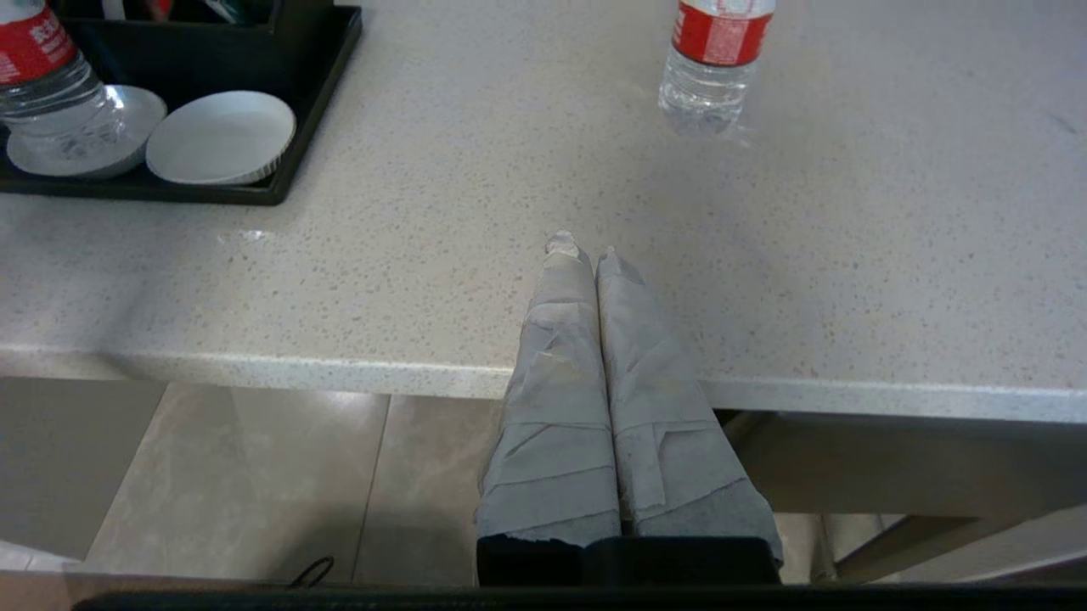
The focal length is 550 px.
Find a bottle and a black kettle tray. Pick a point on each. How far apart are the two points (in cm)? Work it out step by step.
Bottle: pixel (718, 30), depth ≈ 37.2 cm
Black kettle tray: pixel (187, 60), depth ≈ 41.5 cm
Difference in the image plane ≈ 39.4 cm
Depth difference = 41.5 − 37.2 = 4.3 cm
Total distance = √(difference in the image plane² + depth difference²) = √(39.4² + 4.3²) = 39.6 cm
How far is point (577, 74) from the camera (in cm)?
46.6
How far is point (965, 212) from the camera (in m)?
0.388
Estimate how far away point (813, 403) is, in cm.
32.7
